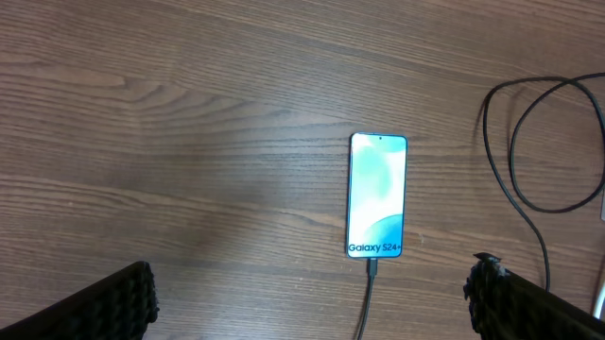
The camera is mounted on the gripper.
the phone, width 7.3 cm
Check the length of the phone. 15.5 cm
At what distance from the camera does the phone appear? 38.6 cm
